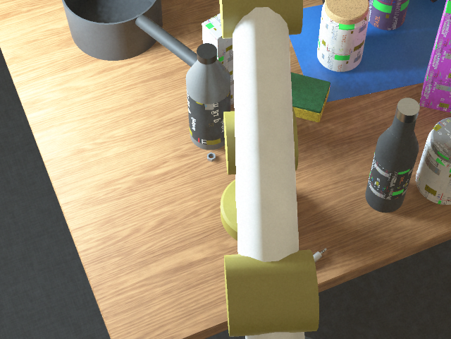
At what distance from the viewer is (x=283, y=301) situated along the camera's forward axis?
35.79 inches

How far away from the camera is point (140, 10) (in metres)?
1.60

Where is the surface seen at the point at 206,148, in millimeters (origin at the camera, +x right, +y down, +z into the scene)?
(-31, -34, 1437)

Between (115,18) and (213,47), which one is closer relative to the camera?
(213,47)

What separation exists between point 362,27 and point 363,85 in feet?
0.37

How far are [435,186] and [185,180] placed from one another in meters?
0.39

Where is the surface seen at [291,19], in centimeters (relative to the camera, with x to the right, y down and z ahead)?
(7.7, -17.5, 103.5)

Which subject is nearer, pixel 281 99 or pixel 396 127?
pixel 281 99

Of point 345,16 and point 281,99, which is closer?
point 281,99

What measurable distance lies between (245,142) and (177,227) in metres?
0.41

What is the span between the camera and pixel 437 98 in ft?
4.77

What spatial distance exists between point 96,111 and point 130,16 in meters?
0.21

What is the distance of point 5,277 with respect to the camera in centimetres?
221.4

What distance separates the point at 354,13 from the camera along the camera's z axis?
1.42m

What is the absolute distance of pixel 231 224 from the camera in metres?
1.32

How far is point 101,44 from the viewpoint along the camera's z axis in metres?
1.51

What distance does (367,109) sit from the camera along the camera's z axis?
1.48 m
